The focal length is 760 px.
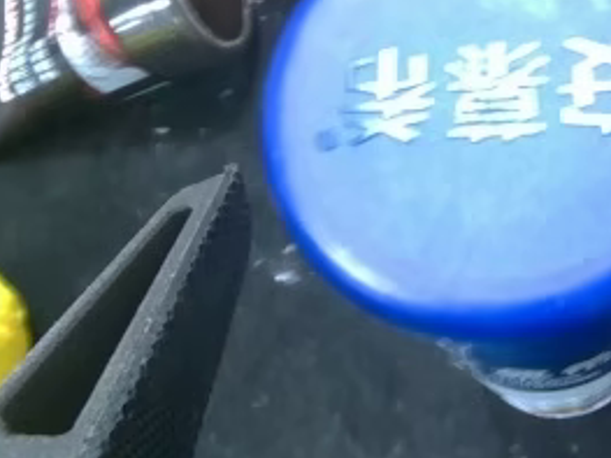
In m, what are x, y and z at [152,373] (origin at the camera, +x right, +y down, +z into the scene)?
(-0.017, 0.017, 0.093)

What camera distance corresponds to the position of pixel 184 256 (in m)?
0.11

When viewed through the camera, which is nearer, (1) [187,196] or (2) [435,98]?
(2) [435,98]

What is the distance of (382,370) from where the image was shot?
244 millimetres

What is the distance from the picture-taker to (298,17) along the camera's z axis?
83mm

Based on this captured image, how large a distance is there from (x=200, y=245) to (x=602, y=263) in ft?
0.20

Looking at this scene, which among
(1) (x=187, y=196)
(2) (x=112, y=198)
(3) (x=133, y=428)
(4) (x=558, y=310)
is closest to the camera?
(4) (x=558, y=310)

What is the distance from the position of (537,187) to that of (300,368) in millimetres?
194

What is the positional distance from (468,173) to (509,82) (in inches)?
0.40

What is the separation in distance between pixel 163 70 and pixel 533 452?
0.584 feet

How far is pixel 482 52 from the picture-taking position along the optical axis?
73 mm

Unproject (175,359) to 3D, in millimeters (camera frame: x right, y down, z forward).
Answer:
(-15, 16, 99)

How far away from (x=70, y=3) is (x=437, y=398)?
18.0 cm

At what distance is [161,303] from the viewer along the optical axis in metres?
0.10

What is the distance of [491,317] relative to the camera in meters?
0.07

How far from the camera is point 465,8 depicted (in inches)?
2.96

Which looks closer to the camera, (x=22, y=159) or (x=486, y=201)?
(x=486, y=201)

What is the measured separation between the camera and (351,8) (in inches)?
3.15

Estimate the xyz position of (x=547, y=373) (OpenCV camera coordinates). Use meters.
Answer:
(0.032, 0.019, 0.096)

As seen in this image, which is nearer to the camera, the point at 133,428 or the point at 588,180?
the point at 588,180

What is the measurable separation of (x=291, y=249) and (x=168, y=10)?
3.44 inches

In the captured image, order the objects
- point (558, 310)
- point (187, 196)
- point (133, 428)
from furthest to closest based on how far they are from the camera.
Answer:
point (187, 196), point (133, 428), point (558, 310)

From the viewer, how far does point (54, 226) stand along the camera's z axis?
303 millimetres
